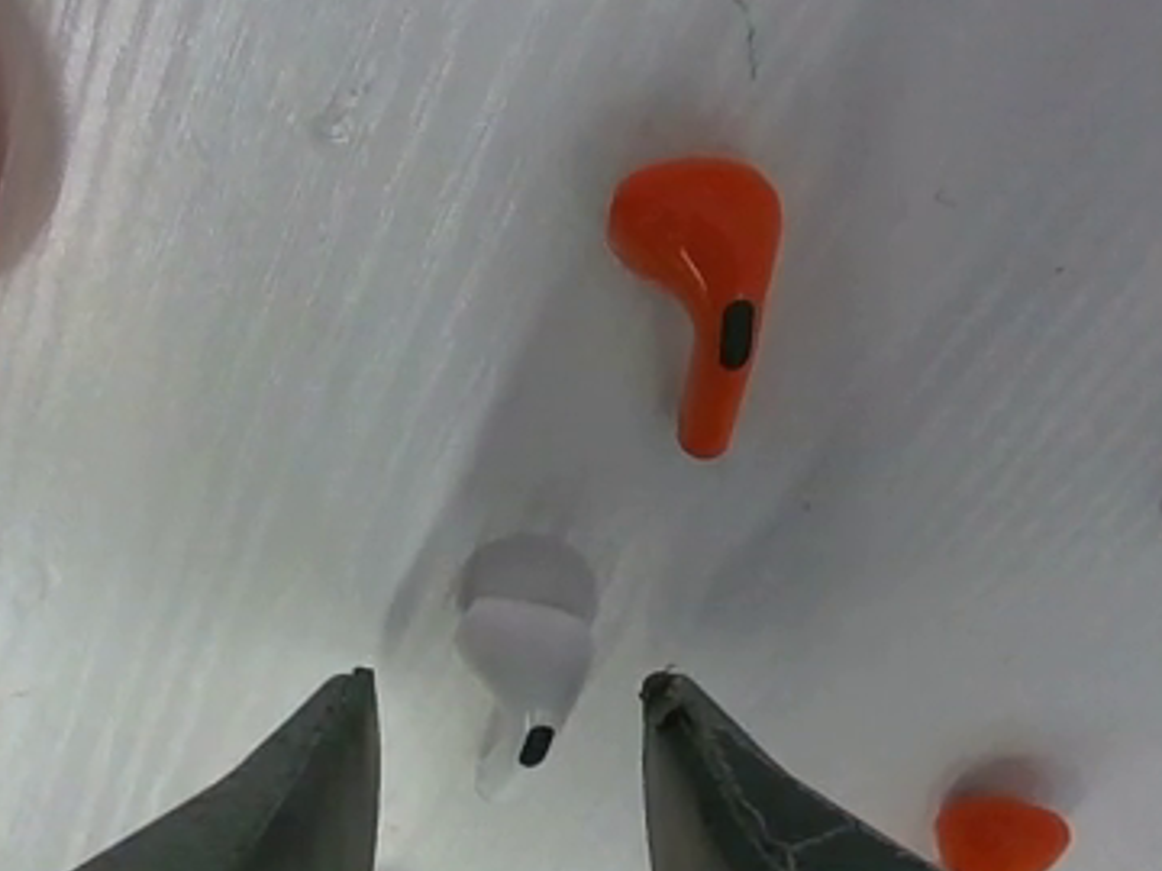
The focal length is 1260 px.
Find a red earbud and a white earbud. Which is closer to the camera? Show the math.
Red earbud: at (702, 266), depth ≈ 11.8 cm
White earbud: at (530, 643), depth ≈ 14.9 cm
Depths: 11.8 < 14.9
Answer: red earbud
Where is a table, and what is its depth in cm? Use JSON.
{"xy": [947, 37], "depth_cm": 11.5}
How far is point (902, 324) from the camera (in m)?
0.131
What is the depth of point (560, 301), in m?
0.131
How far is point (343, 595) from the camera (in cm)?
15.2
